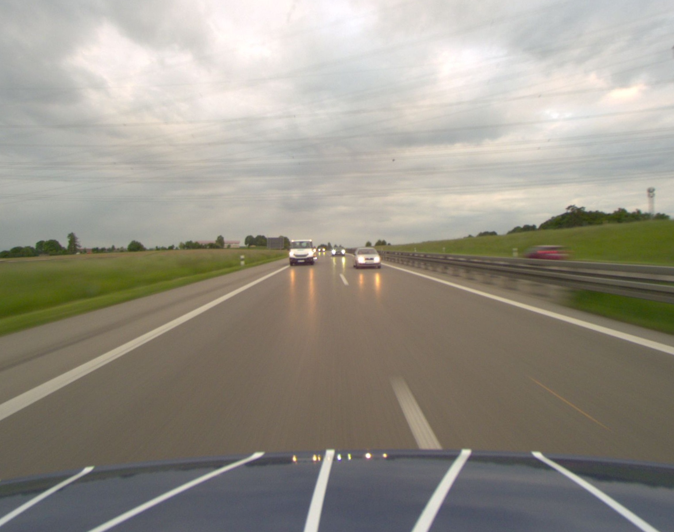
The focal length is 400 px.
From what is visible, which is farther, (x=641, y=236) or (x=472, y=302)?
(x=641, y=236)

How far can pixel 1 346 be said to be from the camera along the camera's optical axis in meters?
7.34

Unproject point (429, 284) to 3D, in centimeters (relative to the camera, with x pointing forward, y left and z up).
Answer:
(1569, -356, -72)

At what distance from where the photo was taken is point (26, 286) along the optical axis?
12.9 metres

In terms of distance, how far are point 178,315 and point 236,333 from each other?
3.12 metres

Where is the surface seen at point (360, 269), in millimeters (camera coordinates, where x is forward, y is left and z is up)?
(25101, -1420, -216)

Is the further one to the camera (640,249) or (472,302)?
(640,249)

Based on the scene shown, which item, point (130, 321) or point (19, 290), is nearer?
point (130, 321)

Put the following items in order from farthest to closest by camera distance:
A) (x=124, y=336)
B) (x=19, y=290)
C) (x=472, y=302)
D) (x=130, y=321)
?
(x=19, y=290)
(x=472, y=302)
(x=130, y=321)
(x=124, y=336)

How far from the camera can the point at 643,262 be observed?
27.3 m

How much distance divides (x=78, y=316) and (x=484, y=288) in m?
12.7

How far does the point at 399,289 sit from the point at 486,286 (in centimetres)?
386

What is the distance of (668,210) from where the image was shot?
4408cm

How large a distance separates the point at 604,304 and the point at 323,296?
7402mm

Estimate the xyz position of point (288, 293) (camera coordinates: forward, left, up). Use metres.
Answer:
(14.05, 1.74, -0.96)

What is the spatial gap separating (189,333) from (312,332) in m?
2.47

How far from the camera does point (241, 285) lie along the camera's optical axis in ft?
58.0

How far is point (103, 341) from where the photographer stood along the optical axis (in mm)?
7470

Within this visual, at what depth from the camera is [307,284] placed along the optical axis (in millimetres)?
16879

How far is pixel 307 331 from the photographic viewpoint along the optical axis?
785cm

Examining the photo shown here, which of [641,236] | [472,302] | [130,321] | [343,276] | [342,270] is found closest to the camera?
[130,321]

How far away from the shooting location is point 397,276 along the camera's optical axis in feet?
64.2

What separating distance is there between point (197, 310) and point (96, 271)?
34.2 ft
